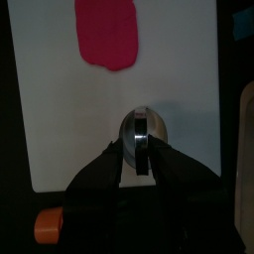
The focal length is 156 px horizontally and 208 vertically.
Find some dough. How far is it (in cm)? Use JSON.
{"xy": [106, 35], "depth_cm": 19.1}
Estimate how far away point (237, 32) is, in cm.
18.4
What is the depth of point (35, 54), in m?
0.206
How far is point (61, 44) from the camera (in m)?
0.201
